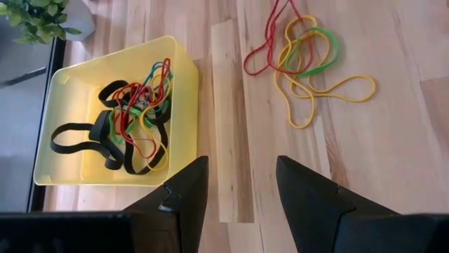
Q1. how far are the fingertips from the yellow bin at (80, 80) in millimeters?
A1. ~406 mm

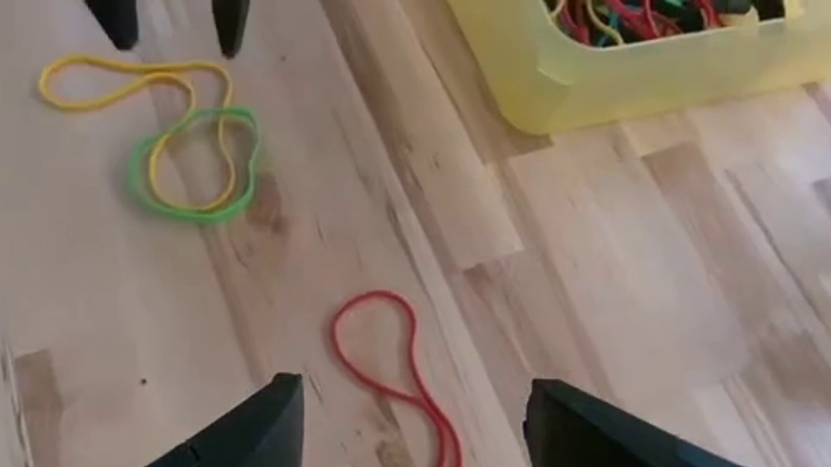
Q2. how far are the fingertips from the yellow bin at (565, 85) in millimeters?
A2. ~183 mm

